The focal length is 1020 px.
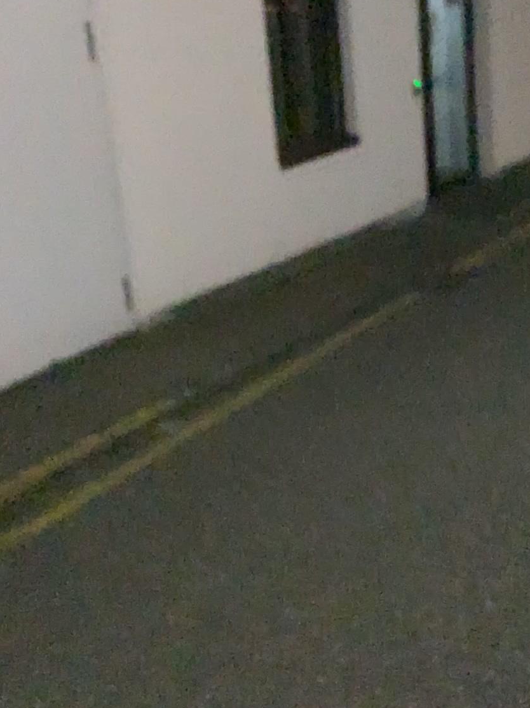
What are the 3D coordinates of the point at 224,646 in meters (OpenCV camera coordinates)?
(-0.10, 0.76, 2.73)

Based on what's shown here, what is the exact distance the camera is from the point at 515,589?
111 inches

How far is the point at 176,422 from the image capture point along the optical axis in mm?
4364

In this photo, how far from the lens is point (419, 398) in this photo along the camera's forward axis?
432cm

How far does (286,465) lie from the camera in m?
3.83

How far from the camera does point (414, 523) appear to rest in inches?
129

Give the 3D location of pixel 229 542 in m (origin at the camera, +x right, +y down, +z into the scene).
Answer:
(-0.11, 0.60, 3.31)

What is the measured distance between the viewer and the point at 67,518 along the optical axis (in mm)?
3606

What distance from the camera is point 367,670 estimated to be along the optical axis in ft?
8.38

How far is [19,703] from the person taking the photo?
261cm

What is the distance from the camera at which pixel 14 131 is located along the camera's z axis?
4.74 meters

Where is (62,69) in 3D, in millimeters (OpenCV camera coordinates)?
(-988, -1387, 4975)
